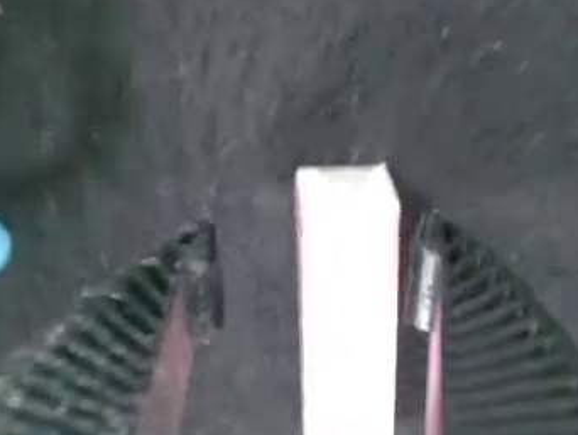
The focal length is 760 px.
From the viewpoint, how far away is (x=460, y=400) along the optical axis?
0.307 ft

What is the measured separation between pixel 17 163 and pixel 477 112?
0.082 m

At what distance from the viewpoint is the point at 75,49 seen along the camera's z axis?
0.129m

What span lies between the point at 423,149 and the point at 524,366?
0.047m

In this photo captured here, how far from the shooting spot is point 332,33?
12.6 centimetres

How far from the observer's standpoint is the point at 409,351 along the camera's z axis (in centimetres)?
15.1

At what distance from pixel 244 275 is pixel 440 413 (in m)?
0.061

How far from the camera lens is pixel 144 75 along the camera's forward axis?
130mm

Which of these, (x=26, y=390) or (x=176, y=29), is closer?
(x=26, y=390)

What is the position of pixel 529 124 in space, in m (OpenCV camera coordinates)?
(0.042, -0.016, 0.131)

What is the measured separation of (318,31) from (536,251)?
0.057 metres

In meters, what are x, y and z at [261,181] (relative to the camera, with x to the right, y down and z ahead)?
(-0.005, -0.006, 0.137)

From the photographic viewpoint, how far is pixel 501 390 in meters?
0.095

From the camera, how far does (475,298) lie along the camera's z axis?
0.364ft

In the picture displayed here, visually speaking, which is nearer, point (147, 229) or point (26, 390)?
point (26, 390)

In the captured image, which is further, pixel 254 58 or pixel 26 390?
pixel 254 58

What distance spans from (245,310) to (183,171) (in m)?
0.030

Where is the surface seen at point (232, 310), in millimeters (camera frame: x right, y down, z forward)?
(-11, 18, 149)

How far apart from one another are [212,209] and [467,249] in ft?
0.154

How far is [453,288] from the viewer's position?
113 mm

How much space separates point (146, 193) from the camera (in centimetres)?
13.9
